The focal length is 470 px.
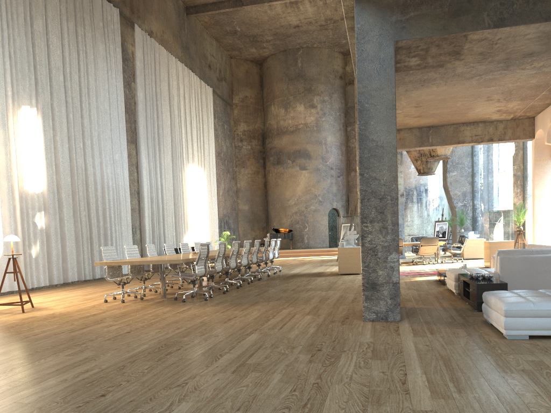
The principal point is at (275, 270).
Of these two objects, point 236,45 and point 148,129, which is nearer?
point 148,129

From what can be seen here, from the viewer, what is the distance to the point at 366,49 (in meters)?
5.52

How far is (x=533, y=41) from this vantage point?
561cm

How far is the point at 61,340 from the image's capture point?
5.36 m

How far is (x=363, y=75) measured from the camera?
18.2 ft

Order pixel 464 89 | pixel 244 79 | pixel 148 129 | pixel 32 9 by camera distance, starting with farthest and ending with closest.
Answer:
1. pixel 244 79
2. pixel 148 129
3. pixel 32 9
4. pixel 464 89

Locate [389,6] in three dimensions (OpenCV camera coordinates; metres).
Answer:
(1.31, -3.03, 5.42)

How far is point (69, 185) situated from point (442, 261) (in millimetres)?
11687

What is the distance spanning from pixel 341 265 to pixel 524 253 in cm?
545

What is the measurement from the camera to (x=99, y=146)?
559 inches

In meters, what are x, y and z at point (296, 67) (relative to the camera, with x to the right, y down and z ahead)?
(1.16, -11.38, 26.51)

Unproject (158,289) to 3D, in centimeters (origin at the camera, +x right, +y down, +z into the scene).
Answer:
(-263, 43, 1064)

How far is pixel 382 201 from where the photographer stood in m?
5.61

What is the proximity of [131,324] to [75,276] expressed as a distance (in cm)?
760

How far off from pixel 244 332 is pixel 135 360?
1.43 meters

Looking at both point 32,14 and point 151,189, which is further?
point 151,189

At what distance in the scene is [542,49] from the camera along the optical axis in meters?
5.86

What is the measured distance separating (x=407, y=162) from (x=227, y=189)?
993 cm

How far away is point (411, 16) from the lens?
538cm

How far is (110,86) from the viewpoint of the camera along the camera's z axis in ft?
48.8

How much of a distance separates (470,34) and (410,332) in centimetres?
342

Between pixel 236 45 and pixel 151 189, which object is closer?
pixel 151 189

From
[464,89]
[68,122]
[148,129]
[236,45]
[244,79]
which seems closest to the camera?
[464,89]
